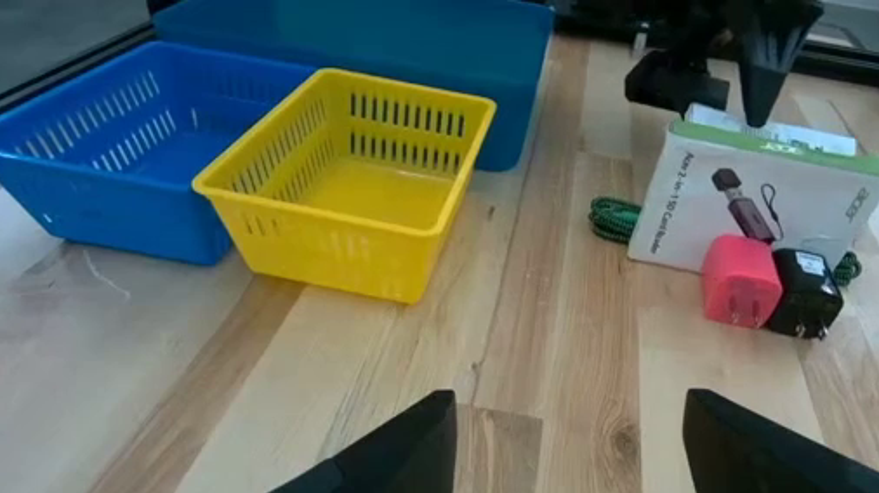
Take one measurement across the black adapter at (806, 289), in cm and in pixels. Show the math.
Actual size ≈ 4.6 cm
Endpoints: (801, 337), (811, 255)
Size in the image = √((811 − 801)² + (337 − 255)²) = 83 px
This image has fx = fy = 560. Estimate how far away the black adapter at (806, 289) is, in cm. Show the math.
Depth = focal length × actual size ÷ size in the image = 560 × 4.6 ÷ 83 = 31.0 cm
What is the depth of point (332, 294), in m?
0.288
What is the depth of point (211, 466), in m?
0.212
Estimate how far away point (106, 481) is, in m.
0.202
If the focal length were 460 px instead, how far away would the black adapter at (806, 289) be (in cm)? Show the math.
Depth = focal length × actual size ÷ size in the image = 460 × 4.6 ÷ 83 = 25.5 cm
